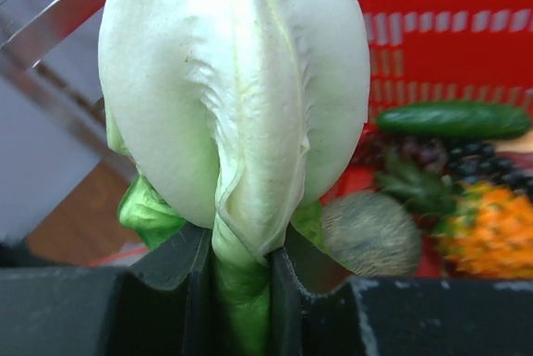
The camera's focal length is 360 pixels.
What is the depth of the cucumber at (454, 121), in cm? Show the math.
Actual size ≈ 4.2 cm
Edge pixels: (454, 136), (456, 101)
Size in pixels = sqrt((456 - 454)^2 + (136 - 101)^2) = 35 px
Distance from the camera = focal length * actual size / size in pixels = 360 * 4.2 / 35 = 43.2 cm
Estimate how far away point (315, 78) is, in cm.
8.7
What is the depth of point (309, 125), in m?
0.091
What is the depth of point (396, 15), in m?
0.386
